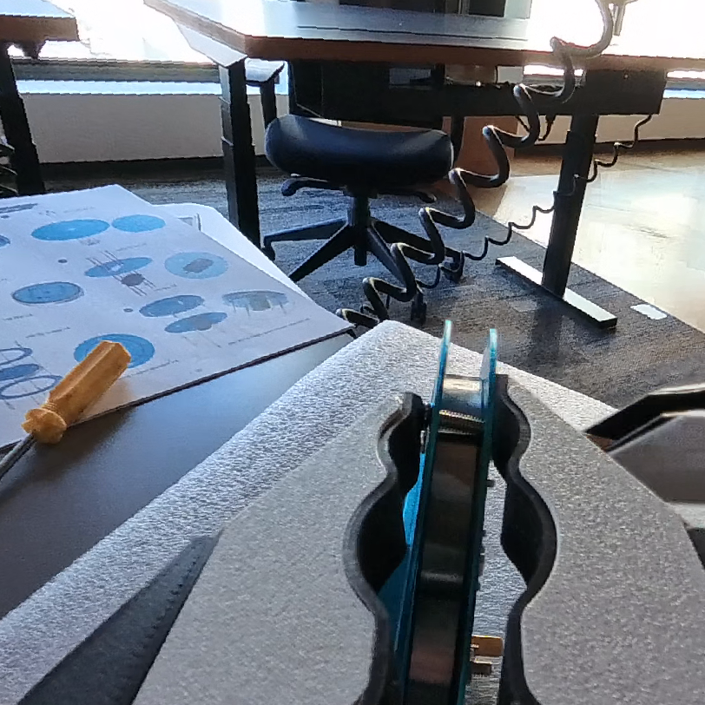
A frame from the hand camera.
<question>For this image, determine the depth of the spot at (170,445). (in centimeters)</question>
<answer>Approximately 33.3 centimeters.</answer>
<question>Depth reading at the spot at (632,444), in centimeters?</question>
<answer>Approximately 13.4 centimeters.</answer>
<question>How far apart, point to point, are the spot at (422,340) and the spot at (170,445), in centimeters?</question>
<answer>Approximately 16.9 centimeters.</answer>
<question>The spot at (422,340) or the spot at (452,73), farther from camera?</question>
<answer>The spot at (452,73).</answer>
